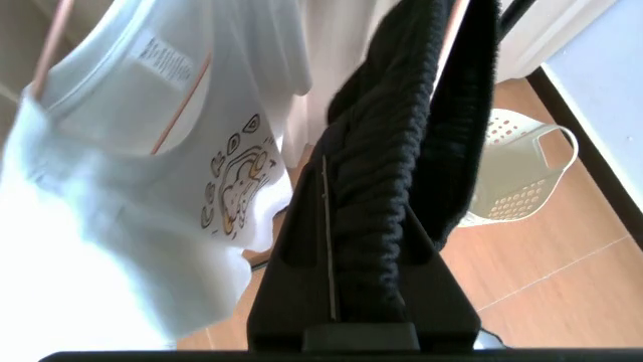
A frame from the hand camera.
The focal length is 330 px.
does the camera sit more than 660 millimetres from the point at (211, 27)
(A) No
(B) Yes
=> A
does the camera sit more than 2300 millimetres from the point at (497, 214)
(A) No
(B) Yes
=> A
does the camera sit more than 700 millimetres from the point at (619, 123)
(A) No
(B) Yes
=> B
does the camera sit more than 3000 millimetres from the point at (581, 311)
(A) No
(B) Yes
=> A
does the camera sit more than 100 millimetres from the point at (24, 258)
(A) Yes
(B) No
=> A
